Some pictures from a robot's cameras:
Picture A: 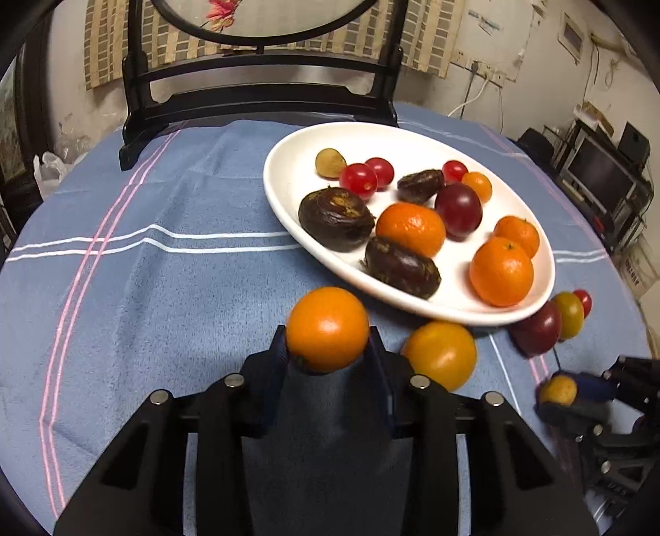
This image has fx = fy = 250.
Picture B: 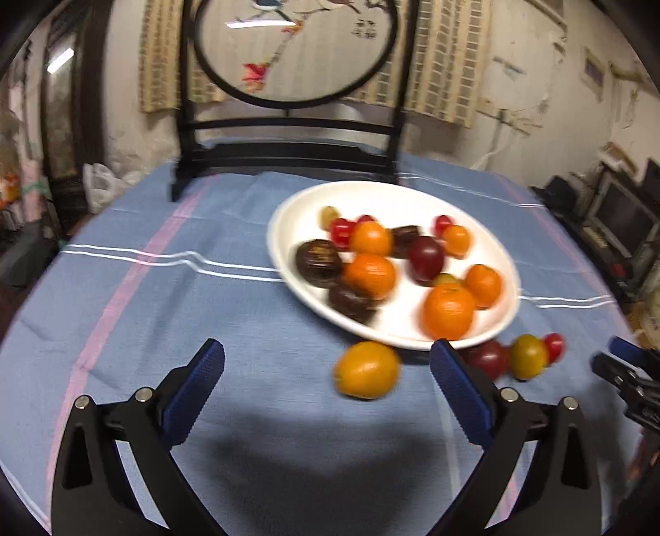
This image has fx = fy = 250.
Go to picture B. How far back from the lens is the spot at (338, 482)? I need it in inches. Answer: 4.3 inches.
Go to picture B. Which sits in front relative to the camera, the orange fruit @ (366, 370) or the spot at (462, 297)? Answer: The orange fruit @ (366, 370).
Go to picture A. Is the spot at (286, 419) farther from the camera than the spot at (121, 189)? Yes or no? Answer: No.
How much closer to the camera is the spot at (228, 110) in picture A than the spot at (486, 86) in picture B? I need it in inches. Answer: 18.2 inches.
